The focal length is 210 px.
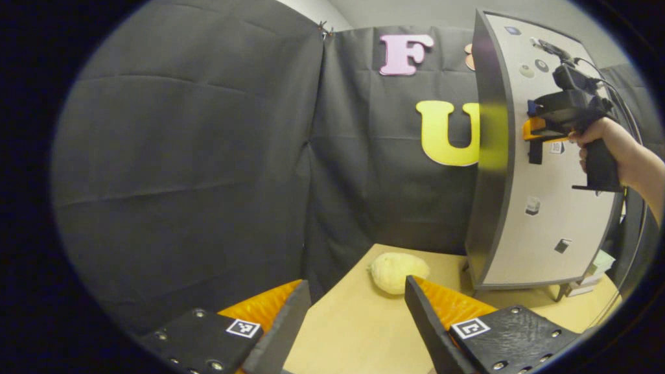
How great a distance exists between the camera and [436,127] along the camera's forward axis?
73.6 centimetres

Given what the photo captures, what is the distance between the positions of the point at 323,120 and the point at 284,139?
229 mm

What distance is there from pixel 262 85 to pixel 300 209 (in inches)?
24.88

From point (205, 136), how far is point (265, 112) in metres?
0.27

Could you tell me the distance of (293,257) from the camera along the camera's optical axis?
919mm

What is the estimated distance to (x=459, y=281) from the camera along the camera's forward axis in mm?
553

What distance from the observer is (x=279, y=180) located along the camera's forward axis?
83.3 centimetres

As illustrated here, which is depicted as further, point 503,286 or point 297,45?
point 297,45

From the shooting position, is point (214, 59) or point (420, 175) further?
point (420, 175)

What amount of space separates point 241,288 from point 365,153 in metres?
0.85

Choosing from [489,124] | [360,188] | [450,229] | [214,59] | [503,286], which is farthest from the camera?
[360,188]

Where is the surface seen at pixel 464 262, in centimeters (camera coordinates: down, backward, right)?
(36.2, -67.4, 53.0)

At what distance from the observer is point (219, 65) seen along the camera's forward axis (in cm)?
52.9

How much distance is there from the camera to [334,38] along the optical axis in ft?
3.02

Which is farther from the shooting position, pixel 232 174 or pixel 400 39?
pixel 400 39

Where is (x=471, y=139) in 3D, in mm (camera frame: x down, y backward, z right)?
(-219, -678, 557)

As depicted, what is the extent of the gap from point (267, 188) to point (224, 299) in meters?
0.55

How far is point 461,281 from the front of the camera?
0.55 metres

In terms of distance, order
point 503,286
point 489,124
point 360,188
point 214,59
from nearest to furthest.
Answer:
point 503,286, point 489,124, point 214,59, point 360,188

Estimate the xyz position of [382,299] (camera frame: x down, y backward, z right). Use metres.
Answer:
(0.390, -0.531, 0.141)

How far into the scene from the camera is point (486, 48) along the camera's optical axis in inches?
12.31

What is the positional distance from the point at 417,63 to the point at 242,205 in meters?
1.07

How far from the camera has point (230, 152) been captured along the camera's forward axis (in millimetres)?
653
